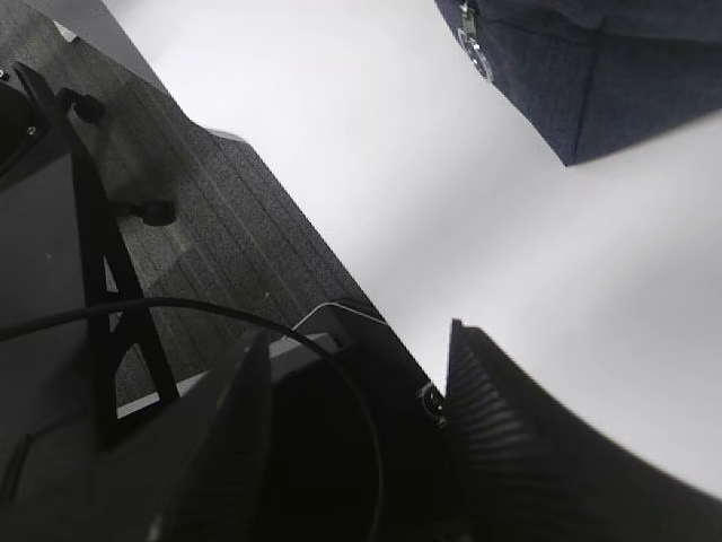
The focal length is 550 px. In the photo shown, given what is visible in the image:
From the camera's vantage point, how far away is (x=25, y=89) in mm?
439

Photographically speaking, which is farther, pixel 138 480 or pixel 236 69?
pixel 236 69

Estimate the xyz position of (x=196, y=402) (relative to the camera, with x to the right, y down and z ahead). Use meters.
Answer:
(-0.026, 0.024, 0.087)

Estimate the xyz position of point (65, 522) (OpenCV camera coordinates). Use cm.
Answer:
(-3.1, 2.9, 5.8)

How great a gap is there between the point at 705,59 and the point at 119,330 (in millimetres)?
453

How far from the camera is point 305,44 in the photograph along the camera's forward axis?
1.305ft

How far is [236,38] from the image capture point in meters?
0.422

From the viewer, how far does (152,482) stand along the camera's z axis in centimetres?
6.7

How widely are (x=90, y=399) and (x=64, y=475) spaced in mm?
56

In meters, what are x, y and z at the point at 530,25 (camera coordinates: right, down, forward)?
(0.071, -0.095, 0.236)

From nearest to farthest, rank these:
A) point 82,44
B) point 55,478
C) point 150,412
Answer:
point 55,478, point 150,412, point 82,44

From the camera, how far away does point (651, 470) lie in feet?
0.231

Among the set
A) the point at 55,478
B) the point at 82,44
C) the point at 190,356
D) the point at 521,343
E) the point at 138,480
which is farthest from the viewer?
the point at 82,44

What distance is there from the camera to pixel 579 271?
0.310m

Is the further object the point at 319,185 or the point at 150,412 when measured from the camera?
the point at 150,412

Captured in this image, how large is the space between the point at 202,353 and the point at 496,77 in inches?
43.06

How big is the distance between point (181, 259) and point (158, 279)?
77 mm

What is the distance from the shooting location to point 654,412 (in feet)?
0.923

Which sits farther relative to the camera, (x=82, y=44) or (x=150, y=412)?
(x=82, y=44)

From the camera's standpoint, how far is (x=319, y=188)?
36.7 centimetres

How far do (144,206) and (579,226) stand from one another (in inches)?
47.68

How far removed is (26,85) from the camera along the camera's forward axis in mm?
443

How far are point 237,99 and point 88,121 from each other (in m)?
1.302
